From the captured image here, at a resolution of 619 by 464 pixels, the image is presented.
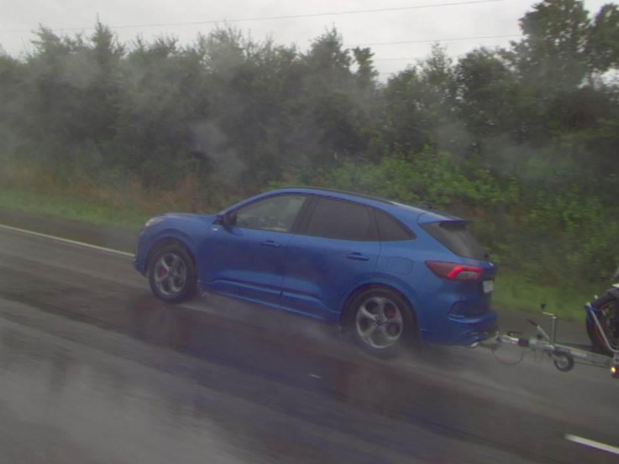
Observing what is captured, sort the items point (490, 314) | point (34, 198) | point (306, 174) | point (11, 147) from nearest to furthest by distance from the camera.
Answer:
1. point (490, 314)
2. point (306, 174)
3. point (34, 198)
4. point (11, 147)

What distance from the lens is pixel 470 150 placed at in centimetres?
2185

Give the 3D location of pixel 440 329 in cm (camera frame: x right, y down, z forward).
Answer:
(123, 87, 630)

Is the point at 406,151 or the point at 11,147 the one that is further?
the point at 11,147

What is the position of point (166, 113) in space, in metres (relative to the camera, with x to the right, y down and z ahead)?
(-5.28, -4.18, 23.18)

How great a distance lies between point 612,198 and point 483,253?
1292 cm

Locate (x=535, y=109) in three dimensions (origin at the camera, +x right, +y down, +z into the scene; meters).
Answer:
(6.41, -3.39, 18.81)

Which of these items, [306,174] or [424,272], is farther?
[306,174]

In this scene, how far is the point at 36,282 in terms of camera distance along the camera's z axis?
768 centimetres

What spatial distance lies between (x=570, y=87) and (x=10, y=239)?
1560 centimetres

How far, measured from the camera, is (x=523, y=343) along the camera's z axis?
20.1ft

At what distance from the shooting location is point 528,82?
20025 mm

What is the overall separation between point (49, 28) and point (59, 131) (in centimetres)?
436

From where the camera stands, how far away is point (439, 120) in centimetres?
2134

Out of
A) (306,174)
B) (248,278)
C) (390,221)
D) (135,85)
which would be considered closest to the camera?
(390,221)

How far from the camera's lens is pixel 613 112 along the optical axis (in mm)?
17973

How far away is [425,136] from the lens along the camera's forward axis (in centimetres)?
2101

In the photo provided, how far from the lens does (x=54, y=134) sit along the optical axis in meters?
25.6

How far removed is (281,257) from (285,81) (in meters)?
15.8

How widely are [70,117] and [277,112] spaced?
345 inches

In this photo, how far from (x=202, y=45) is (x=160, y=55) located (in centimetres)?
173

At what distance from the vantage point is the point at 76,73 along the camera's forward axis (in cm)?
2436

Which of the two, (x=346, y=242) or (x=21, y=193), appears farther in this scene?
(x=21, y=193)
